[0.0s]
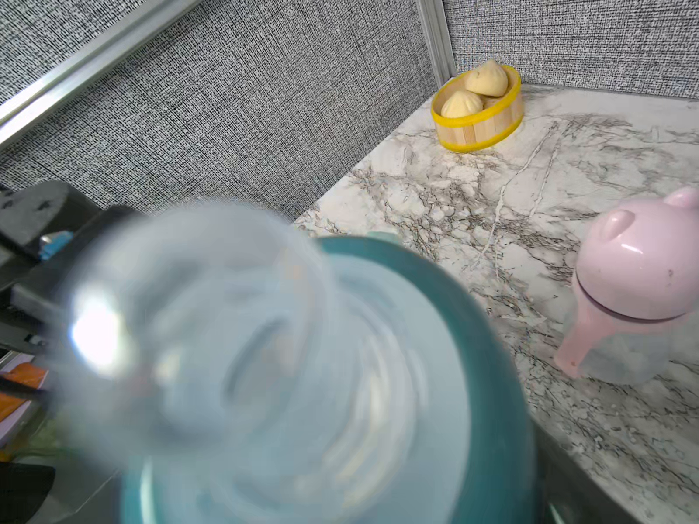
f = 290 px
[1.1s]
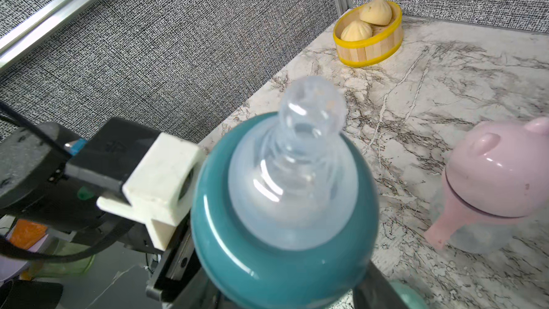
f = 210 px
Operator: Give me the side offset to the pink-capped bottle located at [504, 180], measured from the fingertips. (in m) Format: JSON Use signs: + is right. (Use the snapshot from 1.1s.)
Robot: {"right_m": 0.154}
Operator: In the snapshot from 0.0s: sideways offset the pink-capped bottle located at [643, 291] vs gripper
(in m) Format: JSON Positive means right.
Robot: {"right_m": 0.153}
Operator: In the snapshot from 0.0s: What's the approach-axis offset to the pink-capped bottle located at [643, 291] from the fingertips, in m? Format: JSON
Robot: {"estimate_m": 0.083}
